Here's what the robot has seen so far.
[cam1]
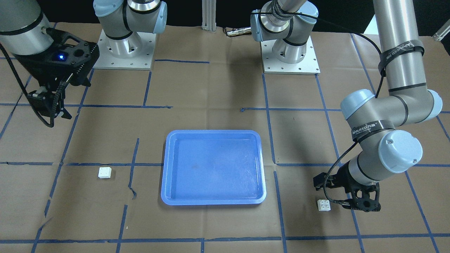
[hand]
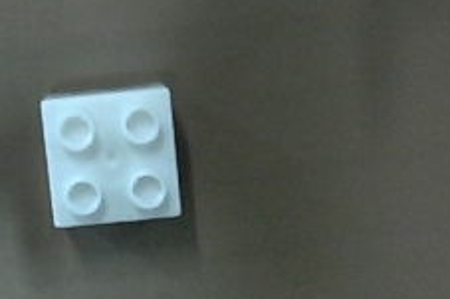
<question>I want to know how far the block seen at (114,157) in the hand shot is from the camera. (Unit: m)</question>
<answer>roughly 0.225 m</answer>
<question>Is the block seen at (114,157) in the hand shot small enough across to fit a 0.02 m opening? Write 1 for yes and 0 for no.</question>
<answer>0</answer>
